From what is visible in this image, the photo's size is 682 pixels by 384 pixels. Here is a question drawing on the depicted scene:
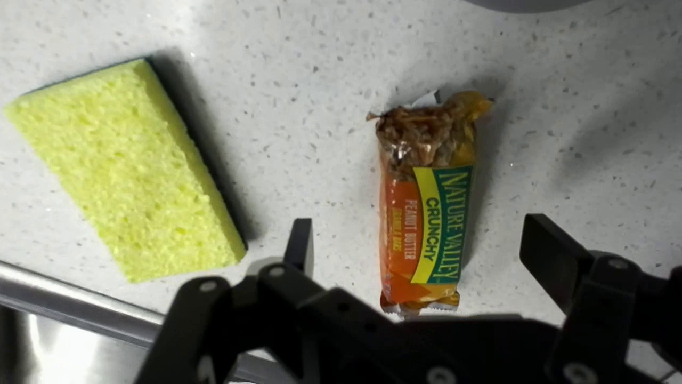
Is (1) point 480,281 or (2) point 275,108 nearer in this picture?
(2) point 275,108

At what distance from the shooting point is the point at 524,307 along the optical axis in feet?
0.764

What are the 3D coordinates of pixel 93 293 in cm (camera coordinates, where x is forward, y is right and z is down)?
(25.7, -16.6, 7.0)

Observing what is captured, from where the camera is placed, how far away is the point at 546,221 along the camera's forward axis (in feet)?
0.477

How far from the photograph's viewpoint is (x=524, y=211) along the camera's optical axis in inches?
7.83

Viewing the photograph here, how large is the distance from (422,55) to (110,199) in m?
0.164

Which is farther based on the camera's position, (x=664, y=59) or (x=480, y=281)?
(x=480, y=281)

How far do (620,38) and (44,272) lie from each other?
1.106 feet

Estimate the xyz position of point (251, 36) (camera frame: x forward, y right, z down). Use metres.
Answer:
(0.166, -0.040, -0.064)

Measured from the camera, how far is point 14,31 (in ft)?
0.568

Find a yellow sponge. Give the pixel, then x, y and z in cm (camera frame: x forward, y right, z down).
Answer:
(128, 170), at (18.3, -10.2, -0.8)

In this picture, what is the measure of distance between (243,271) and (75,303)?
0.125 meters

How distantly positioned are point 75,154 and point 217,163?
0.205 ft

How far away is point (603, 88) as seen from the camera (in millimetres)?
165

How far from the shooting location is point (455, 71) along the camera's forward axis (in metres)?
0.167

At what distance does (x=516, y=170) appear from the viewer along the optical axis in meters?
0.188

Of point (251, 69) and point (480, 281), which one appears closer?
point (251, 69)

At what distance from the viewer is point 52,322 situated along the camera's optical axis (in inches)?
10.67
